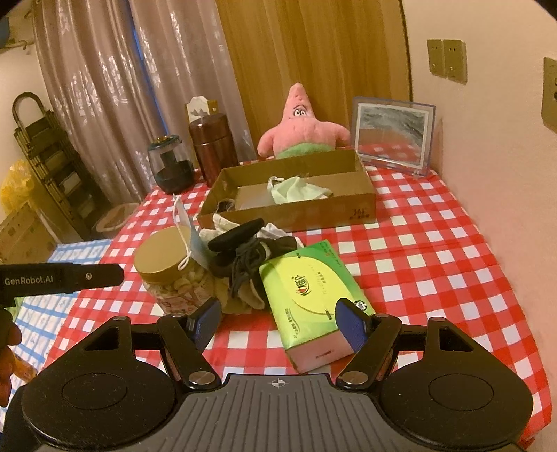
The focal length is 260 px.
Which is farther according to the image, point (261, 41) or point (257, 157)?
point (257, 157)

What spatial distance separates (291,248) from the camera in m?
0.351

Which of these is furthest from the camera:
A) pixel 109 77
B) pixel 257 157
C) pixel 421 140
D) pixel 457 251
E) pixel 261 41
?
pixel 109 77

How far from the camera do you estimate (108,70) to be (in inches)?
48.79

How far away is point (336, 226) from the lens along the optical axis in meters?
0.475

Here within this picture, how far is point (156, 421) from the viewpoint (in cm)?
4.1

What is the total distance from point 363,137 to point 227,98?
117.7 centimetres

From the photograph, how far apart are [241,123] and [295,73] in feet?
3.285

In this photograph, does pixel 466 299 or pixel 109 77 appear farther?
pixel 109 77

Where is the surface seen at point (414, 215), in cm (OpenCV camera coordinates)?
(26.2, -4.8, 45.5)

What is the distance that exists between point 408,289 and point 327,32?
657 mm

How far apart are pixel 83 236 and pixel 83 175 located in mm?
578

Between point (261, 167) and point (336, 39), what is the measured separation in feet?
1.382

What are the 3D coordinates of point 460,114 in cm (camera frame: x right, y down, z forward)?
(36.6, -25.3, 38.4)

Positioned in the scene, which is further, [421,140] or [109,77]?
[109,77]

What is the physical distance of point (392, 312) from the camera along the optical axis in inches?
12.51

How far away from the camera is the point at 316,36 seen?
1.757 feet

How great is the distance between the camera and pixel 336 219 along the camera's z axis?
46.3 centimetres

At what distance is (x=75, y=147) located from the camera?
168.3cm

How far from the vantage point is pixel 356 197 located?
0.430 meters

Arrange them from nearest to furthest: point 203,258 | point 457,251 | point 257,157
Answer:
1. point 203,258
2. point 457,251
3. point 257,157

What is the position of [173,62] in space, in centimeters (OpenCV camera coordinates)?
(-67.0, -114.2, 127.8)

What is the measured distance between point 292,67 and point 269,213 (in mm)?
454
